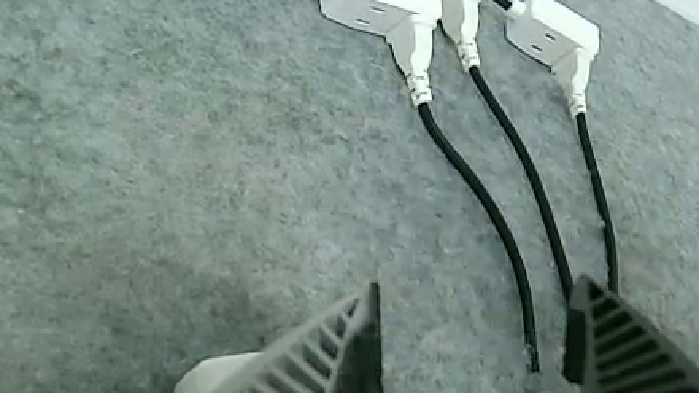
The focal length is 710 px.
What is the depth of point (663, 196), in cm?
43.4
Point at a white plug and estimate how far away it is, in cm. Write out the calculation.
Position in the image: (547, 31)
Endpoints: (542, 61), (589, 21)
Size in pixels = sqrt((589 - 542)^2 + (61 - 21)^2) = 62 px
Actual size: about 3.6 cm
Depth = focal length * actual size / size in pixels = 710 * 3.6 / 62 = 41.2 cm
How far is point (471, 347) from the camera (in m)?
0.265
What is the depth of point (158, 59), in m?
0.249
